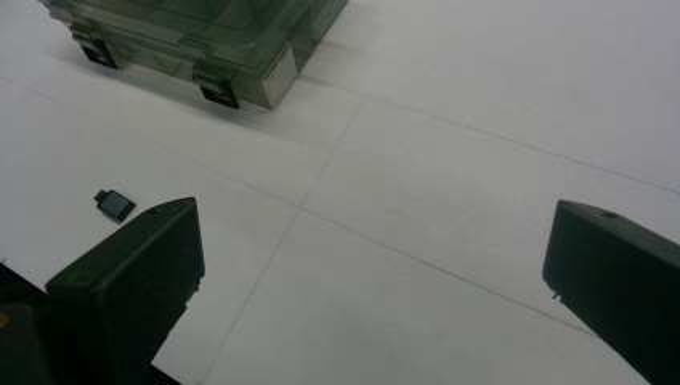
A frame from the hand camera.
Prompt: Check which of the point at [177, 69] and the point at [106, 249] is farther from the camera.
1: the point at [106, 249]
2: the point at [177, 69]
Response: 2: the point at [177, 69]

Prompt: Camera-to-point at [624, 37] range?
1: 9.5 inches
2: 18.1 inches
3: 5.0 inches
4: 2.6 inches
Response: 1: 9.5 inches

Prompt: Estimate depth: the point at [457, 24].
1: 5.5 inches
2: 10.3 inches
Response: 2: 10.3 inches

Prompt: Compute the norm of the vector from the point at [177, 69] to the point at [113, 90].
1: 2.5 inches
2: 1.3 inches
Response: 1: 2.5 inches

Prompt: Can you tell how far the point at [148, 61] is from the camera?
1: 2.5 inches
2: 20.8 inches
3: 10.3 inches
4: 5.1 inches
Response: 3: 10.3 inches

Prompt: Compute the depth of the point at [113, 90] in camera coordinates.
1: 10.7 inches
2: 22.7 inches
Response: 1: 10.7 inches

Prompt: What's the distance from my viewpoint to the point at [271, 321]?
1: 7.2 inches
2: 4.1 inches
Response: 1: 7.2 inches

